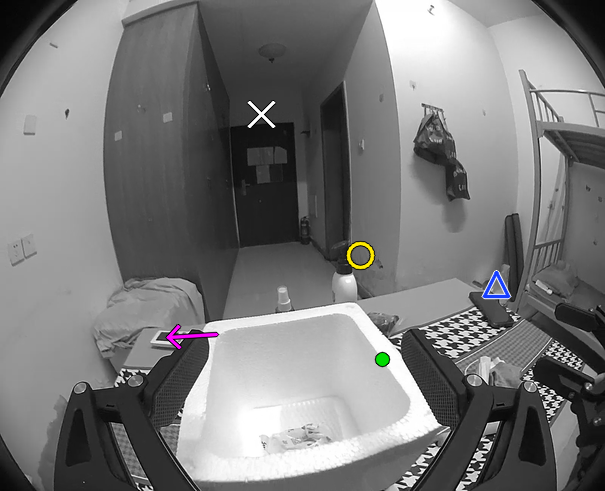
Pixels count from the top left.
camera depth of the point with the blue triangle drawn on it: 1.53 meters
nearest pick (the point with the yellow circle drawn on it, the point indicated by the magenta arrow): the point indicated by the magenta arrow
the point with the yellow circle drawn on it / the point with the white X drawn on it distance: 2.90 meters
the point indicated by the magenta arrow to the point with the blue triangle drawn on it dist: 2.27 meters
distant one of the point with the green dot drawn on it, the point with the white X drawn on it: the point with the white X drawn on it
